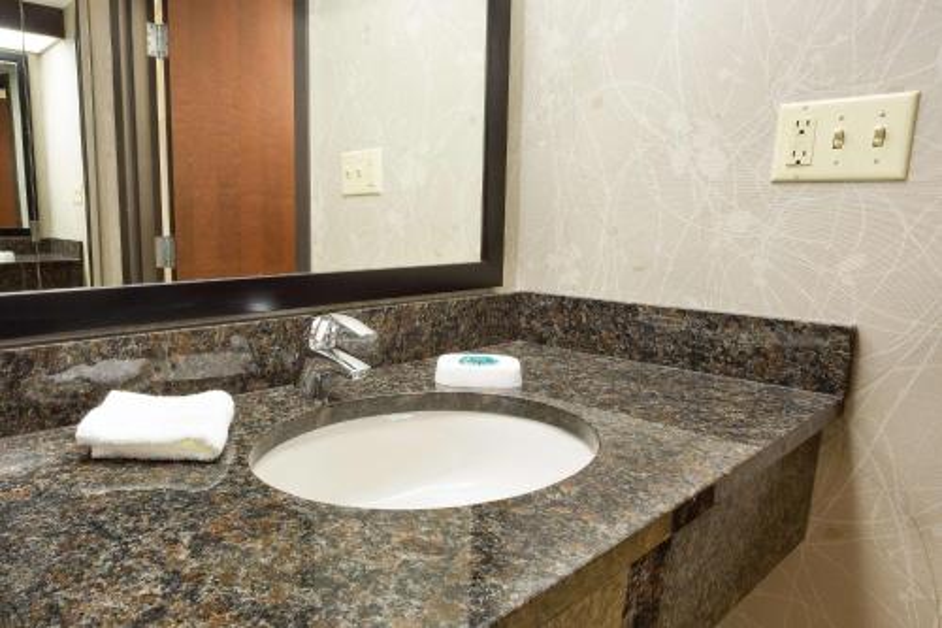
From the camera's viewpoint, the closer of the oval sink at (424, 449) and the white washcloth at (159, 427) is the white washcloth.
The picture puts the soap package at (479, 372) at a depth of 111.4 cm.
Seen from the camera, of pixel (83, 148) and pixel (822, 138) the further one is pixel (822, 138).
Looking through the camera, the white switch plate at (852, 138) is about 104.9 cm away.
Relative to the camera, the chrome faucet at (334, 353) sits at a depth of 104.1 cm.
Pixel (238, 4) is at a depth of 107.6 cm.
Pixel (837, 136) has a depth from the camera of 105.9 cm.
